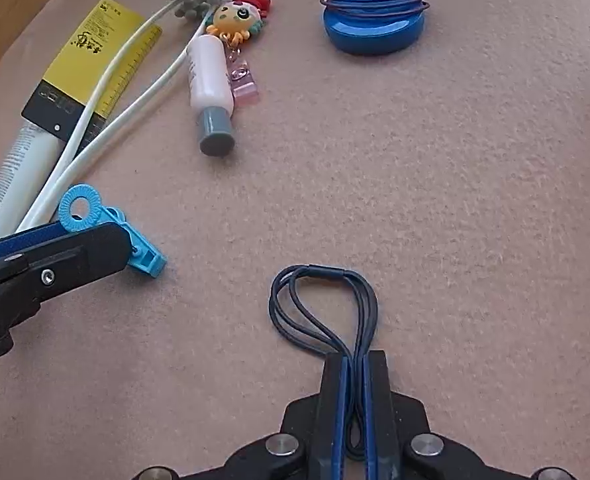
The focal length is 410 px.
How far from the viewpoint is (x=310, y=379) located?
127 millimetres

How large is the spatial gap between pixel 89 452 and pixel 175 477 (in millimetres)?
105

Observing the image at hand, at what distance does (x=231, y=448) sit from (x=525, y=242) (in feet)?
0.401

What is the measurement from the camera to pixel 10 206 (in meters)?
0.187

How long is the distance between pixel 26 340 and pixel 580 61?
0.997 feet

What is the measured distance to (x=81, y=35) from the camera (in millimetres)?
200

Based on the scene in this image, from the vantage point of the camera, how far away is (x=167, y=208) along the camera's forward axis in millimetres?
173

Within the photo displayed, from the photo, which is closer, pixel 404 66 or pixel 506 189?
pixel 506 189

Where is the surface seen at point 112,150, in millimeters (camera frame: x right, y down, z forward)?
(-100, -48, 202)

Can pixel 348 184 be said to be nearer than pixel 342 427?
No

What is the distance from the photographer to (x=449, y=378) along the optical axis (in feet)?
0.373

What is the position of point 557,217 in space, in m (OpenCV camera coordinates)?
(0.092, -0.009, 0.122)

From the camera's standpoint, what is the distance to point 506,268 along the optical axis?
0.399 feet

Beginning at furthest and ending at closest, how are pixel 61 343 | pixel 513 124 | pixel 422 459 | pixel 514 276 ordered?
pixel 61 343
pixel 513 124
pixel 514 276
pixel 422 459

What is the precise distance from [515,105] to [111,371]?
0.199m

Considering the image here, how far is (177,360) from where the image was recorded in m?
0.143

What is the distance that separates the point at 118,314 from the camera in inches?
6.27

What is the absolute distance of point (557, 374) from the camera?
103mm

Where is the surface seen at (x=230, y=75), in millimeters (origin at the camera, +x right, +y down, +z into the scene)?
(-33, -81, 189)

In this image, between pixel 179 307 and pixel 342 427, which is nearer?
pixel 342 427

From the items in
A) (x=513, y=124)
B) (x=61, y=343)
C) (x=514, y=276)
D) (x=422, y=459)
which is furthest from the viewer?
(x=61, y=343)

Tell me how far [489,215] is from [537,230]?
0.018 m

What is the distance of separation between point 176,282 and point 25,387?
105 millimetres
